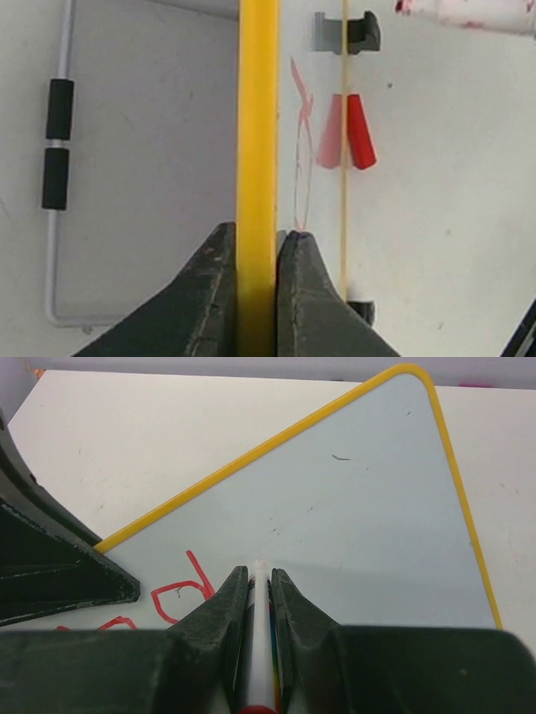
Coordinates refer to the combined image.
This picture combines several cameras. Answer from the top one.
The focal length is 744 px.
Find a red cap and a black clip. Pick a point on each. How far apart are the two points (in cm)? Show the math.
Red cap: at (360, 131), depth ≈ 41.9 cm
Black clip: at (358, 31), depth ≈ 40.7 cm
Difference across the image ≈ 5.4 cm
Depth difference = 41.9 - 40.7 = 1.2 cm
Distance = √(difference across the image² + depth difference²) = √(5.4² + 1.2²) = 5.5 cm
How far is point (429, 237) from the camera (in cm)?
45.6
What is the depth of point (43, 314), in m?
0.317
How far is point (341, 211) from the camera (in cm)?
41.6
